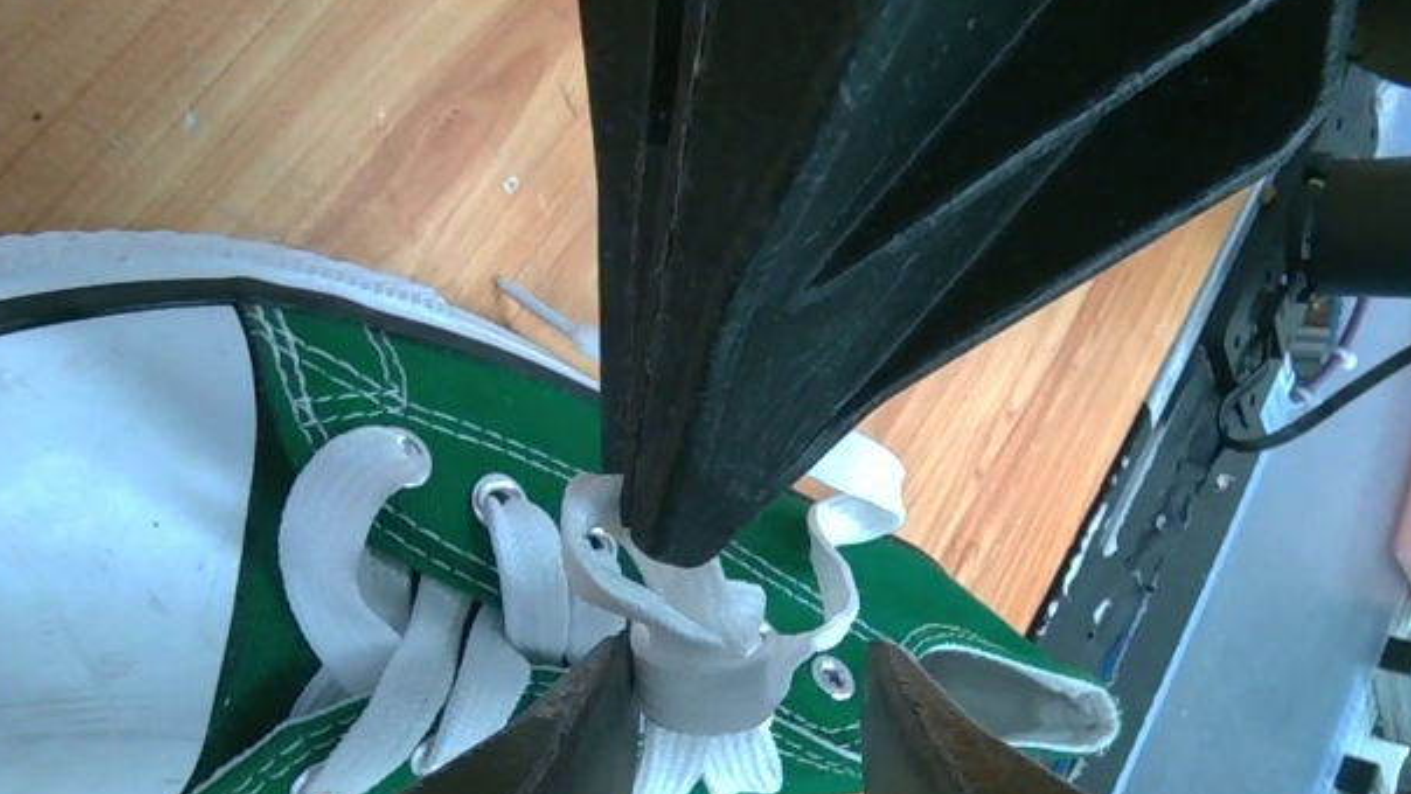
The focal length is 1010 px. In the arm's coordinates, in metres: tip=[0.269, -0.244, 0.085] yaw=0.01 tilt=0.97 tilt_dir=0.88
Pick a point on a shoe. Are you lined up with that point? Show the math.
Shoe: at (192, 552)
Where the gripper would land if it went straight down: (748, 658)
Error right in the image ≈ -0.064 m
Error up in the image ≈ 0.019 m
Image right, in the arm's axes = (cos(yaw), sin(yaw)) = (cos(0.01), sin(0.01)) = (1.000, 0.010)
Image up, in the arm's axes = (-sin(yaw), cos(yaw)) = (-0.010, 1.000)
Move = error right × image right + error up × image up = -0.064 × (1.000, 0.010) + 0.019 × (-0.010, 1.000) = (-0.064, 0.018) m
Target = tip + move = (0.269, -0.244) + (-0.064, 0.018) = (0.205, -0.226) m
Distance to move = √((-0.064)² + 0.018²) = 0.066 m
Lined up (within 0.02 m)? 0.066 ≥ 0.02, so no
